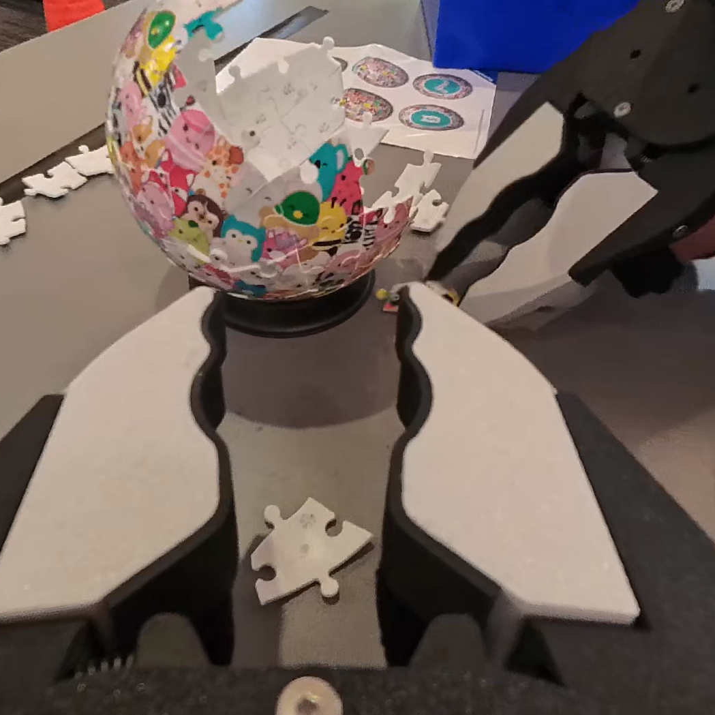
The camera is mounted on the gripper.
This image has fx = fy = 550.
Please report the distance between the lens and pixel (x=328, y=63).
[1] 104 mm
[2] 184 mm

2

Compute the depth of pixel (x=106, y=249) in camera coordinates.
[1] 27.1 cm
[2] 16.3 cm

1

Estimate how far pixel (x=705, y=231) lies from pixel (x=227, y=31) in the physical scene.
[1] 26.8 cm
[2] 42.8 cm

2

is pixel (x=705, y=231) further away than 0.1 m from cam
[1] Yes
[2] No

1

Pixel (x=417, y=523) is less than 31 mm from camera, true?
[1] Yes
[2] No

2

